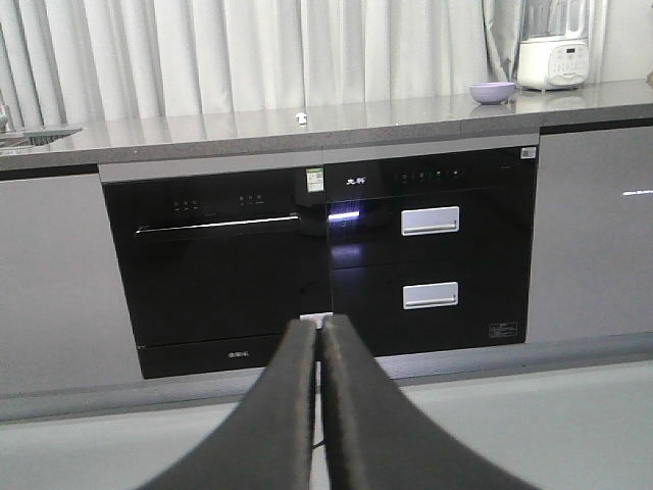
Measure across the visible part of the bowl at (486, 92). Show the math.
Real span ~ 12.5 cm
Opposite edges: (470, 92), (512, 92)
Apparent span = 512 - 470 = 42 px
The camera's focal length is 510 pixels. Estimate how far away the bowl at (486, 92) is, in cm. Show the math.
Depth = focal length * real span / apparent span = 510 * 12.5 / 42 = 151.8 cm
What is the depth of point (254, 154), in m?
1.335
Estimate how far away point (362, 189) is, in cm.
138.8
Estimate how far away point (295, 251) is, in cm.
143.6
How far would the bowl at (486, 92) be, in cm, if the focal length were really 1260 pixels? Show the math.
Depth = focal length * real span / apparent span = 1260 * 12.5 / 42 = 375.0 cm
